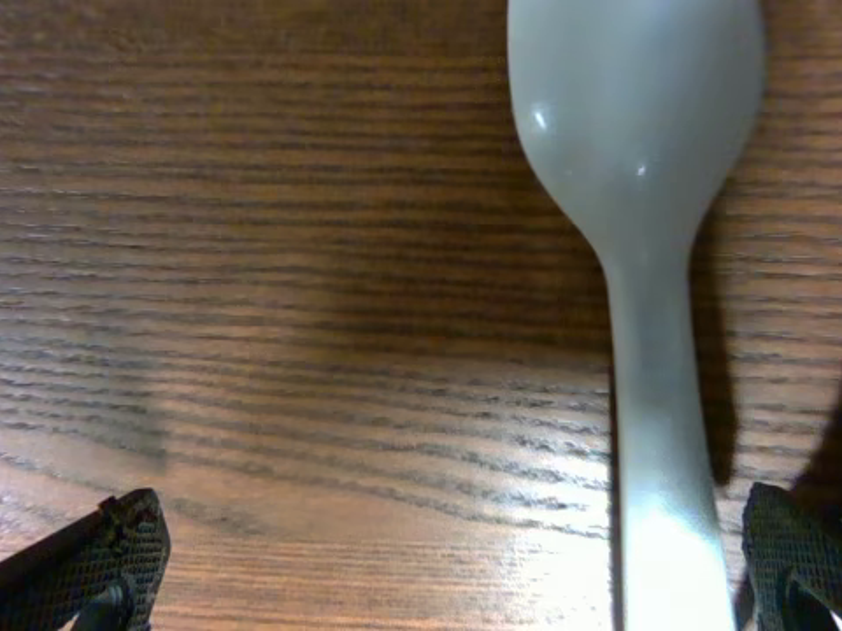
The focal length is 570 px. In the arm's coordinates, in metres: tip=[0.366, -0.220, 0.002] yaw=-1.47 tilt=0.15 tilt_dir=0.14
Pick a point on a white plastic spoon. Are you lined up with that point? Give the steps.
White plastic spoon: at (639, 209)
Where the gripper would land: (440, 485)
Error right in the picture ≈ 0.029 m
Error up in the picture ≈ 0.051 m
Picture right, in the arm's axes = (cos(yaw), sin(yaw)) = (cos(-1.47), sin(-1.47)) = (0.101, -0.995)
Picture up, in the arm's axes = (-sin(yaw), cos(yaw)) = (0.995, 0.101)
Move = error right * picture right + error up * picture up = 0.029 * (0.101, -0.995) + 0.051 * (0.995, 0.101) = (0.054, -0.024) m
Target = tip + move = (0.366, -0.220) + (0.054, -0.024) = (0.420, -0.244) m
Length of the move = sqrt(0.054^2 + (-0.024)^2) = 0.059 m
Lined up (within 0.02 m)? 0.059 >= 0.02, so no
